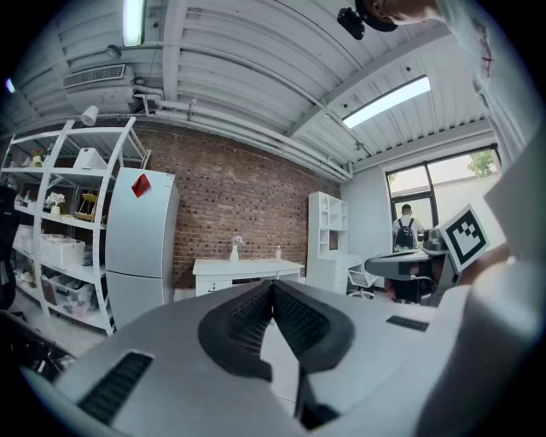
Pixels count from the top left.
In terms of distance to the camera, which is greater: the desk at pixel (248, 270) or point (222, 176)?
point (222, 176)
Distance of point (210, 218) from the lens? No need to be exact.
approx. 1.6 meters
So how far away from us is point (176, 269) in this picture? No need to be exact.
approx. 1.3 meters
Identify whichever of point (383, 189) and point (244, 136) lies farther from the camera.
point (383, 189)
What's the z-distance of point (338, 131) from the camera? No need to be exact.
approx. 2.0 meters
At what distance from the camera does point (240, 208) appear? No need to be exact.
approx. 1.8 meters
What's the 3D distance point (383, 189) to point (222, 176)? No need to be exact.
approx. 3.3 meters
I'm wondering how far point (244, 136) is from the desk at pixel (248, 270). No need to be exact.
approx. 1.8 meters
